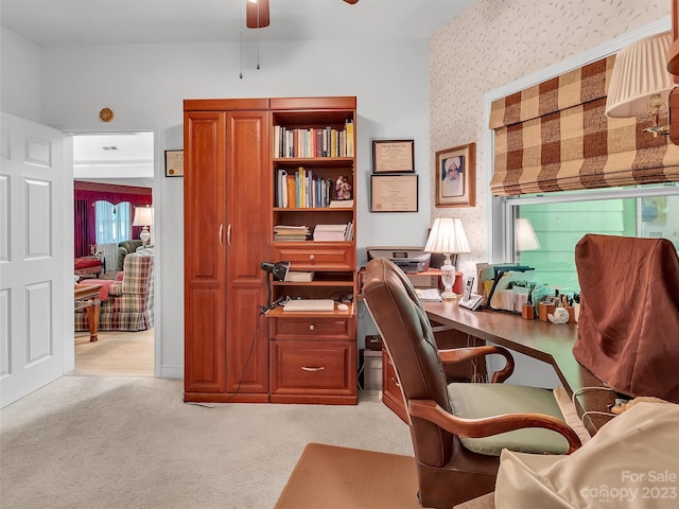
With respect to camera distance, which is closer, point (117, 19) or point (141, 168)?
point (117, 19)

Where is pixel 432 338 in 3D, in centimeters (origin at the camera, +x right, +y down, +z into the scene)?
(35, 32, 168)

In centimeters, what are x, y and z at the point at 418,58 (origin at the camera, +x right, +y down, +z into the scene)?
(61, -152, 346)

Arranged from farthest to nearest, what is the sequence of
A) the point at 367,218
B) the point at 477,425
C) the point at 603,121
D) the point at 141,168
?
1. the point at 141,168
2. the point at 367,218
3. the point at 603,121
4. the point at 477,425

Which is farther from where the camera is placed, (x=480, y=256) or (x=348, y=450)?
(x=480, y=256)

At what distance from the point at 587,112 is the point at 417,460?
1.82 m

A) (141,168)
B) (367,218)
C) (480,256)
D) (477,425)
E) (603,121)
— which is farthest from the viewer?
(141,168)

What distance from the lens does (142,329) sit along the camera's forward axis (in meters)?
5.38

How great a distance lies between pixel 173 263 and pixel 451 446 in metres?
2.82

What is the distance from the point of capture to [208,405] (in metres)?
3.10

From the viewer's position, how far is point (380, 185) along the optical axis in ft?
11.5

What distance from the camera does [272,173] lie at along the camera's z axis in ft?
10.1

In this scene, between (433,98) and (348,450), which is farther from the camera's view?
(433,98)

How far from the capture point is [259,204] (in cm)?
312

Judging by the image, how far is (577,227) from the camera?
246 centimetres

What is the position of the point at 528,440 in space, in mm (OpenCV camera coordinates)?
(615, 604, 1446)

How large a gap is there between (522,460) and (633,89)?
1302 millimetres

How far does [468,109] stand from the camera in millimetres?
3078

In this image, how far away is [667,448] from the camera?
0.36m

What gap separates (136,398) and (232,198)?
1607 mm

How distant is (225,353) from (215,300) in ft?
1.25

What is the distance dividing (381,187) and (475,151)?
78cm

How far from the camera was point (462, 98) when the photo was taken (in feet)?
10.3
